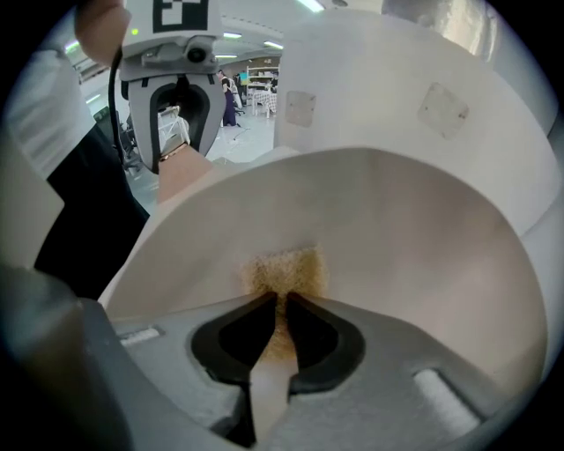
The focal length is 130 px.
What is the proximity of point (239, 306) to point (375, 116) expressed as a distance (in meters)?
0.259

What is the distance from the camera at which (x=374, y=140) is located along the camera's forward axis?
0.152 m

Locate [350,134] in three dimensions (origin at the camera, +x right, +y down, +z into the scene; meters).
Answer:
(0.103, -0.139, 0.169)

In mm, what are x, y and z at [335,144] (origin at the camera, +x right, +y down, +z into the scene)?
(87, -134, 193)

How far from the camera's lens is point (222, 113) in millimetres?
120

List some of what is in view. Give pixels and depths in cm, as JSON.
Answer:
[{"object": "yellow sponge", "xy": [285, 269], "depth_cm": 11.9}]

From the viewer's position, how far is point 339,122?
0.166 m

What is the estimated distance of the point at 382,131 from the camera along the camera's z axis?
0.450 feet

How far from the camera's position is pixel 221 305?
0.073 metres

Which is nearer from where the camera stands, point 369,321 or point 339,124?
point 369,321

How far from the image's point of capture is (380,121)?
13.1 cm

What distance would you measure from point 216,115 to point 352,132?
188mm

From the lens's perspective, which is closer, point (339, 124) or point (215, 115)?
point (215, 115)

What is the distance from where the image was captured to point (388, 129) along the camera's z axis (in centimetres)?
13.0

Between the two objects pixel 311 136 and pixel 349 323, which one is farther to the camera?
pixel 311 136

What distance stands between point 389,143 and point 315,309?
0.734 feet

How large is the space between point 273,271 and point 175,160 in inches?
5.36

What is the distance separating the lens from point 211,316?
0.059m
